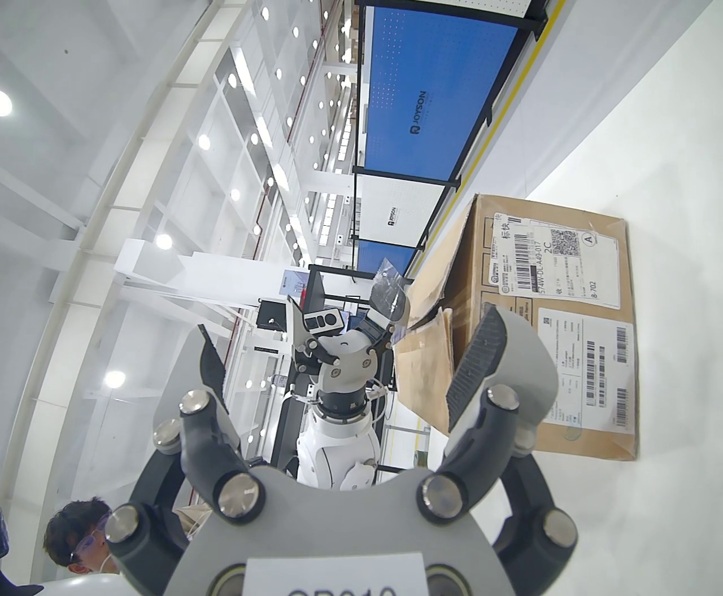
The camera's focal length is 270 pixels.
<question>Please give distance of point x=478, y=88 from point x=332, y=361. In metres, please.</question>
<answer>2.667 metres.</answer>
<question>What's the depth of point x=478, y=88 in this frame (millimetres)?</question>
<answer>2088 millimetres.</answer>
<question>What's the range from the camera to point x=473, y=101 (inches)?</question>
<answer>86.1 inches.</answer>
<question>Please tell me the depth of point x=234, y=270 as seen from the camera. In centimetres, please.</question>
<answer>445.8 centimetres.</answer>
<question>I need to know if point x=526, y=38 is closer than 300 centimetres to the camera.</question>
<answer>Yep.</answer>
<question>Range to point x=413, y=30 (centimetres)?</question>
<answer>176.5 centimetres.</answer>
